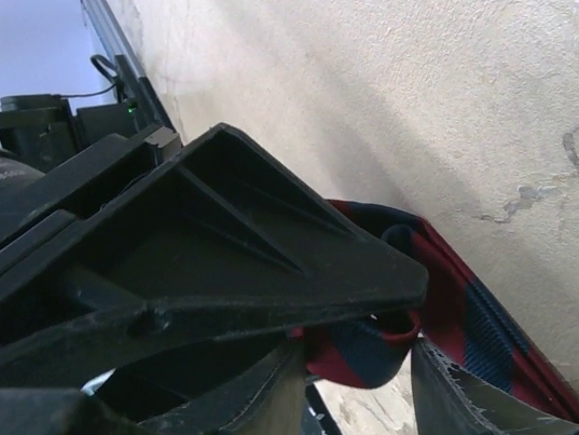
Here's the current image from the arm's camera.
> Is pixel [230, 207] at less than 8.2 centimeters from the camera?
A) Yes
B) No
B)
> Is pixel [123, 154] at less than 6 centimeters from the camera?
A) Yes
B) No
B)
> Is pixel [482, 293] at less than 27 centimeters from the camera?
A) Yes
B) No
A)
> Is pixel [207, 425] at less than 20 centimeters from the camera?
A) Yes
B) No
A)
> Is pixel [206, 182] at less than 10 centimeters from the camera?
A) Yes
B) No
B)
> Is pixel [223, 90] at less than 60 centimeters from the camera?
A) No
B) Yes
B)
